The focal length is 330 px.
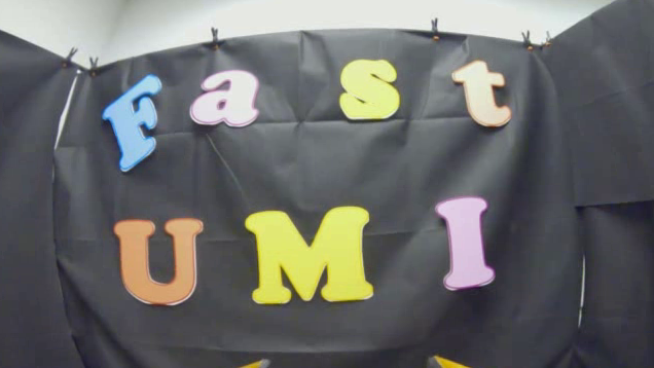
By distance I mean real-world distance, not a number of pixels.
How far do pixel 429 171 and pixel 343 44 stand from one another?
635mm

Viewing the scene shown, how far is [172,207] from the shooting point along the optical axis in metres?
0.990

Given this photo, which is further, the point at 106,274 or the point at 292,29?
the point at 292,29

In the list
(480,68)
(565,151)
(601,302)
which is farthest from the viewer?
(480,68)

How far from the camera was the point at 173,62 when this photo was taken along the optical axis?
1.146 meters

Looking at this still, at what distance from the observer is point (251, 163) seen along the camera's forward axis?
1.010 m

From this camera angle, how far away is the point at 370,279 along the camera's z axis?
2.980ft

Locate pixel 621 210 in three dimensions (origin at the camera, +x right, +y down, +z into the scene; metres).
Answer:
(0.905, 0.064, 0.718)

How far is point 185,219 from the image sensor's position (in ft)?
3.203

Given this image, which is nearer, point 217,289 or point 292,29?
point 217,289

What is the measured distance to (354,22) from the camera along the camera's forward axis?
1.198 m

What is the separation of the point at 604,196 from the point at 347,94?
3.124 ft

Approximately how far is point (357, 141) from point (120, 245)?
34.91 inches

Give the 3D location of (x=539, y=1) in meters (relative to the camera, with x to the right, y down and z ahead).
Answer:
(1.087, -1.185, 1.231)

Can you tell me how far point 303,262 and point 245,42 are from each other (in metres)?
0.955

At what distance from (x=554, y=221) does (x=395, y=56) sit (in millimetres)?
883

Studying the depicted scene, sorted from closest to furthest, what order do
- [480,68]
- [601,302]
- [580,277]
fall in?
[601,302]
[580,277]
[480,68]

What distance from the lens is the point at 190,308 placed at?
896 mm

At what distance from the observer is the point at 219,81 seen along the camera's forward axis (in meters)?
1.107

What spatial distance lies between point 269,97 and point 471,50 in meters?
0.807

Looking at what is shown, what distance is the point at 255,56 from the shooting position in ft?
3.728

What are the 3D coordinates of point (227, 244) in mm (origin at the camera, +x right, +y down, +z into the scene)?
(-302, 201, 956)

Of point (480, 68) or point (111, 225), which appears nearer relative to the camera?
point (111, 225)
